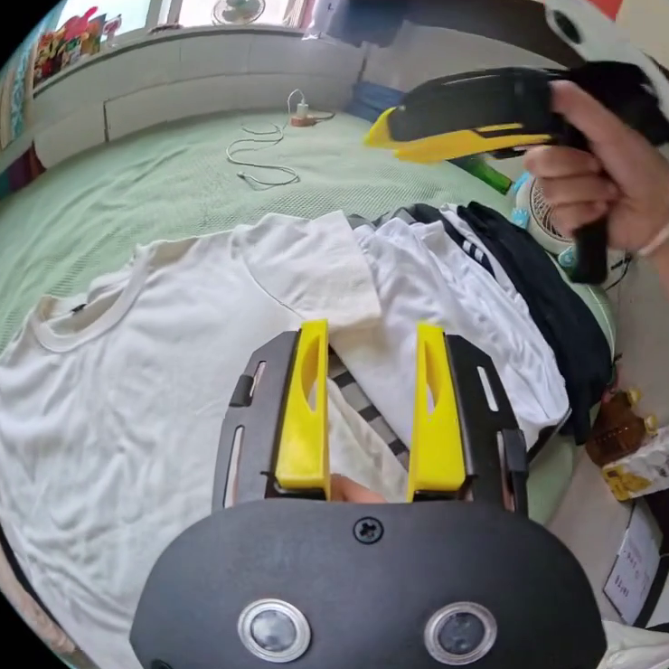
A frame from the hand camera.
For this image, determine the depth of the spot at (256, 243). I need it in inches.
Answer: 14.4 in
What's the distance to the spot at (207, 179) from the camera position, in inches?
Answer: 22.8 in
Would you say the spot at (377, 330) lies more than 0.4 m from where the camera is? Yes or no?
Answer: no
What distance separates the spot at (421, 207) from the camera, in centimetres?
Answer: 42.6 cm
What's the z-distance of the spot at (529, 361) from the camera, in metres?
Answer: 0.263 m
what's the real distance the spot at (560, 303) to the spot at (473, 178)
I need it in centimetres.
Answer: 91.5 cm
